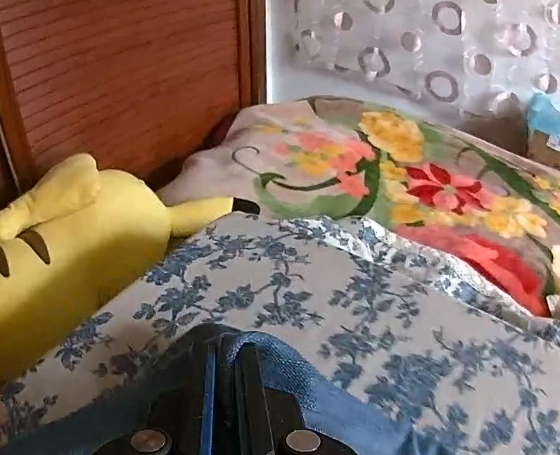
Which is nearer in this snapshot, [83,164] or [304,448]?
[304,448]

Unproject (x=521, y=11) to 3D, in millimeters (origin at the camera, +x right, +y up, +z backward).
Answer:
(1001, 870, -1415)

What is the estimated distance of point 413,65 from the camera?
178.7cm

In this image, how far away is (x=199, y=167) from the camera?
34.84 inches

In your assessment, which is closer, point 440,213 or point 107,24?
point 107,24

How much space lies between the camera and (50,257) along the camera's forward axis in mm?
486

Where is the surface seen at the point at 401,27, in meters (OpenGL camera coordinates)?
(0.550, 0.869, -1.720)

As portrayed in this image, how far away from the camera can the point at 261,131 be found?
40.69 inches

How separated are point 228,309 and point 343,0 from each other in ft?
6.098

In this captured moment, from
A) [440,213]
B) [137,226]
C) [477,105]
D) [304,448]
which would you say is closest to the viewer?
[304,448]

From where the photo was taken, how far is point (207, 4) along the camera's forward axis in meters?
0.914

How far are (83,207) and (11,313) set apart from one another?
0.175 metres

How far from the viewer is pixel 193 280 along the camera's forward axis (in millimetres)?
327

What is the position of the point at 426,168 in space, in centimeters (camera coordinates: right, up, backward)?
(36.0, 14.6, -102.0)

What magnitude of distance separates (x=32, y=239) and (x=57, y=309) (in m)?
0.097

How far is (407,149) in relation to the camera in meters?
1.082

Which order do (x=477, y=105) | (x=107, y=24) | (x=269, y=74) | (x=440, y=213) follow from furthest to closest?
(x=269, y=74) > (x=477, y=105) > (x=440, y=213) > (x=107, y=24)

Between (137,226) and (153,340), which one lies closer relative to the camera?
(153,340)

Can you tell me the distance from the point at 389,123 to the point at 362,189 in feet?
1.187

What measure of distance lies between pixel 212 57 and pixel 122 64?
0.291m

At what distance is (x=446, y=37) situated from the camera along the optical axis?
1.645 metres

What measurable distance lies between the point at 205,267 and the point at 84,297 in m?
0.257

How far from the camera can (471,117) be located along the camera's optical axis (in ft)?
5.804
